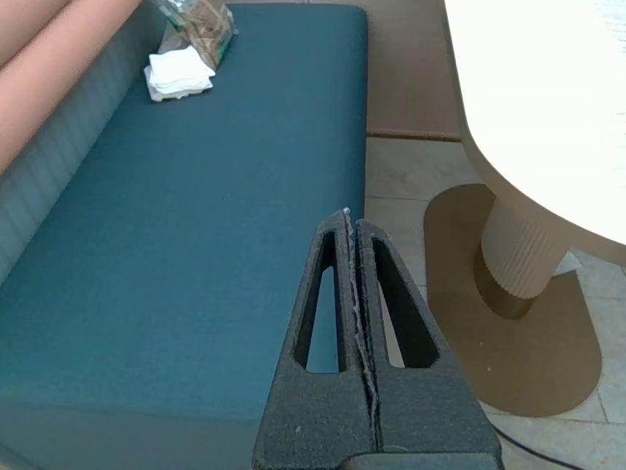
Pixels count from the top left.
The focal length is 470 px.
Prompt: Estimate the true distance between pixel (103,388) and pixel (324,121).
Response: 647 mm.

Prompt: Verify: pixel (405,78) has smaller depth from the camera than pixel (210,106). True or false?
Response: False.

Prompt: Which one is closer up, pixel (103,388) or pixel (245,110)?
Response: Pixel (103,388).

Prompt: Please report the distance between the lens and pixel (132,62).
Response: 1072 mm.

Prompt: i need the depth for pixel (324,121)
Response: 978 mm.

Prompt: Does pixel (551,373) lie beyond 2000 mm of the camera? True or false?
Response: False.

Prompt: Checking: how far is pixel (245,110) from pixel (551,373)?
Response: 902 mm.

